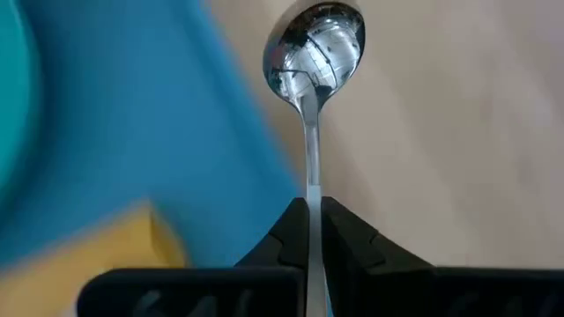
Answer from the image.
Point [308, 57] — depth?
about 0.106 meters

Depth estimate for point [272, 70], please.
about 0.109 meters

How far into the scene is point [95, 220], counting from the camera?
about 0.189 meters

